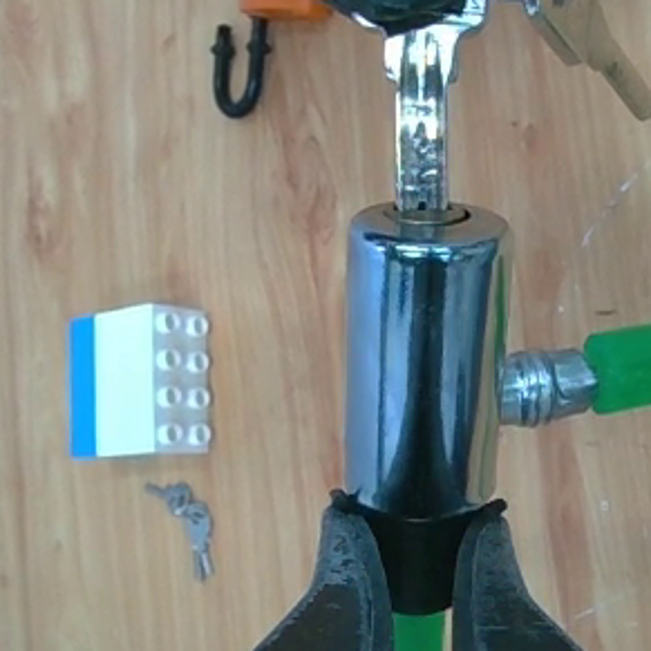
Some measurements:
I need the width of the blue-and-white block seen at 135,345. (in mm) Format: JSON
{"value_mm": 63}
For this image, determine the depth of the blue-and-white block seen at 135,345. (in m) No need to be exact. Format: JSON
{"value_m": 0.42}
